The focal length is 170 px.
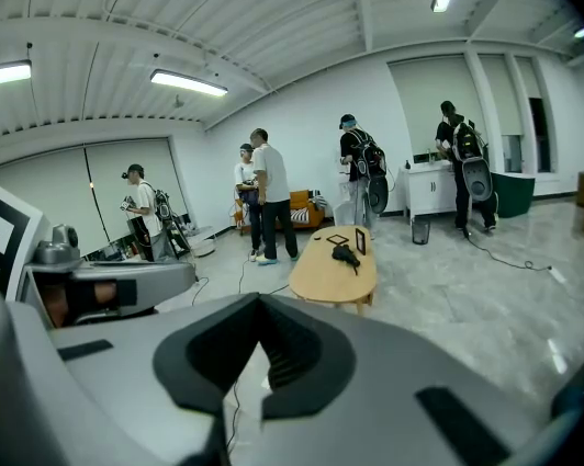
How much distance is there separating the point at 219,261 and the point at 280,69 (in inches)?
134.61

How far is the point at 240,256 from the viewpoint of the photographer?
8.241ft

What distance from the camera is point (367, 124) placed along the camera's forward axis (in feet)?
7.587

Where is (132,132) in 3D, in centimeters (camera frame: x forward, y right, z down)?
(177.4, -276.8, -176.4)

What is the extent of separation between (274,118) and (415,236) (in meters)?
2.996

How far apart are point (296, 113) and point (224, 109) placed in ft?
5.403

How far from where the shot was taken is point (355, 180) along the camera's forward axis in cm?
203.5

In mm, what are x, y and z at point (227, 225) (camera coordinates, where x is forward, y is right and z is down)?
(4120, -1678, -187)

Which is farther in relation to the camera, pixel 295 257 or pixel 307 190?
pixel 307 190

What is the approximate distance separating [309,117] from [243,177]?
5.545 feet

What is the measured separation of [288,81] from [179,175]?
9.439ft

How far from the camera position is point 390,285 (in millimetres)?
1332

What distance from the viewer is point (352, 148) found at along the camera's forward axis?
5.922ft

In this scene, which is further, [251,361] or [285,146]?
[285,146]

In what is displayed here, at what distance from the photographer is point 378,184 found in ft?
6.268

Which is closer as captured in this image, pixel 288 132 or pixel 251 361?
pixel 251 361

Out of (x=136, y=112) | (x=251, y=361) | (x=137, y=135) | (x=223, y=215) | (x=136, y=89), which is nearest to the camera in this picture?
(x=251, y=361)

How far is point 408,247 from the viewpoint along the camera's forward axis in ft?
5.780

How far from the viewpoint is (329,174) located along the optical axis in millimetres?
2840

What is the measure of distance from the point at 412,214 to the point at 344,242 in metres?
1.670

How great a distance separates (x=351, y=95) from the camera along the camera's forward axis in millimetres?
2196

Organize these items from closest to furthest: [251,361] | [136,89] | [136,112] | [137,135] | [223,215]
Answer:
1. [251,361]
2. [136,89]
3. [136,112]
4. [137,135]
5. [223,215]

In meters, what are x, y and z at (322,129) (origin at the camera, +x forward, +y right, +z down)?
(2.582, 0.575, -1.773)
